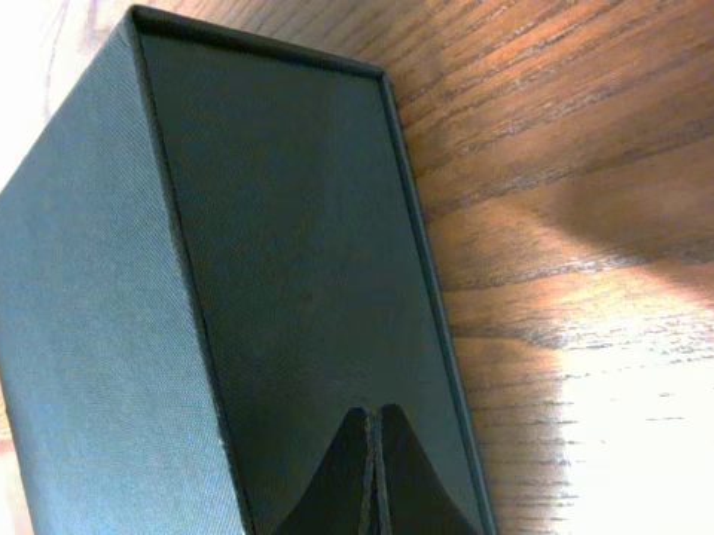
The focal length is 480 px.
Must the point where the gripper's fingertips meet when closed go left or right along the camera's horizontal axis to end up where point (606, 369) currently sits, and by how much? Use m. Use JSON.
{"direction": "right", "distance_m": 0.062}

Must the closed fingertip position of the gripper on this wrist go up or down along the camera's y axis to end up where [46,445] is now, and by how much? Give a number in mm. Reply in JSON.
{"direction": "down", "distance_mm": 31}

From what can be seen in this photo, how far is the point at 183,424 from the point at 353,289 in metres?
0.049

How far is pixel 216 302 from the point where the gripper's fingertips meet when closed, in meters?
0.041

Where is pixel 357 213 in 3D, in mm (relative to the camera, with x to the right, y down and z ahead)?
(0, -14, 128)

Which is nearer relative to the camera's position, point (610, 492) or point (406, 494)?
point (406, 494)

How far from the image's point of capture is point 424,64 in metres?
0.145

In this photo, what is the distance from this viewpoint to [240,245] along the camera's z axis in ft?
0.336

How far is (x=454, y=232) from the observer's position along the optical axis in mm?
147

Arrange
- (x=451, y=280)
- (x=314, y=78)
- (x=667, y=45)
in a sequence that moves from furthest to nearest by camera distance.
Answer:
(x=451, y=280) → (x=314, y=78) → (x=667, y=45)

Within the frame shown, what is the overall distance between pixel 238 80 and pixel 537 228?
3.32 inches

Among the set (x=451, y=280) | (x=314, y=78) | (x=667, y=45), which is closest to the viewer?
(x=667, y=45)

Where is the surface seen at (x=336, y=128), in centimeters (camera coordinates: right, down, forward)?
(-0.5, -3.7, 12.9)

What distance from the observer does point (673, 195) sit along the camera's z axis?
10.7cm

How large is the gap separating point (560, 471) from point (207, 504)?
0.096 m

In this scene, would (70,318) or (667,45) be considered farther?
(70,318)

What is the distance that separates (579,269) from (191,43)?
10.7cm

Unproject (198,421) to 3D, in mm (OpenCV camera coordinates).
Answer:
(-32, 31, 97)

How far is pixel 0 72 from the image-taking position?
44.6 centimetres

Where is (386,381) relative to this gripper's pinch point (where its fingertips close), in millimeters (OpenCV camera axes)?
(5, -6, 27)

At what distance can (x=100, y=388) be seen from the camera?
13.2cm

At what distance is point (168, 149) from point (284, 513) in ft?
0.252

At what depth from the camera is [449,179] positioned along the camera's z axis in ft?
0.477

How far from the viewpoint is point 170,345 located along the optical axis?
0.100 meters

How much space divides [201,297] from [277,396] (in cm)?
2.6

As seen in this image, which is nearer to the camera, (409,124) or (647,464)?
(647,464)

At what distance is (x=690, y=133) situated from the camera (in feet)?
0.336
